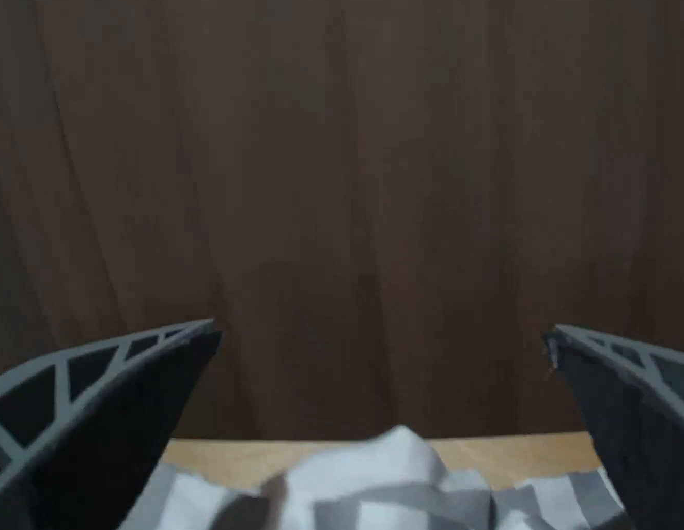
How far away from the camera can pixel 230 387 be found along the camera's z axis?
0.99 m

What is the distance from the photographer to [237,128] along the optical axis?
0.73m

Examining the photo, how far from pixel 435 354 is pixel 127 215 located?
570 mm

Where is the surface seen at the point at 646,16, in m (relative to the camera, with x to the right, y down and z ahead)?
(0.387, -0.308, 0.550)

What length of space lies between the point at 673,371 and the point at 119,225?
0.88m

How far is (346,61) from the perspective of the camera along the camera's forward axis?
2.142 ft

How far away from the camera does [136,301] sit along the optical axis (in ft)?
3.00

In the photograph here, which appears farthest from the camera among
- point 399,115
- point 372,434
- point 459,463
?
point 372,434

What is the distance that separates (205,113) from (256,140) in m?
0.08

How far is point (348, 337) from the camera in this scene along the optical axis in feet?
2.94

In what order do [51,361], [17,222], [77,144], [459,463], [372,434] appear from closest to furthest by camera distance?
[51,361]
[459,463]
[77,144]
[17,222]
[372,434]

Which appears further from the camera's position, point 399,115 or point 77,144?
point 77,144

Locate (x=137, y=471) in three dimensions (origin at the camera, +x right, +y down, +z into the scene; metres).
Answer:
(-0.034, 0.035, 0.086)

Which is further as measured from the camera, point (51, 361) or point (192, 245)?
point (192, 245)

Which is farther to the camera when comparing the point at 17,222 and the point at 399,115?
the point at 17,222

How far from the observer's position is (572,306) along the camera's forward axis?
0.80 metres

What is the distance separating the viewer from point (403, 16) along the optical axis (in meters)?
0.61

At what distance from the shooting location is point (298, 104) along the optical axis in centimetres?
69.6

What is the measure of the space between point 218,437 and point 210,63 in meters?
0.75

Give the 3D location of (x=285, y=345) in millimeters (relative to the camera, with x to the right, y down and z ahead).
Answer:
(-102, 146, 924)

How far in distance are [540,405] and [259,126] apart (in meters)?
0.70

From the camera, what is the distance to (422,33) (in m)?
0.61

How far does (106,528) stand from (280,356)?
87.1 centimetres
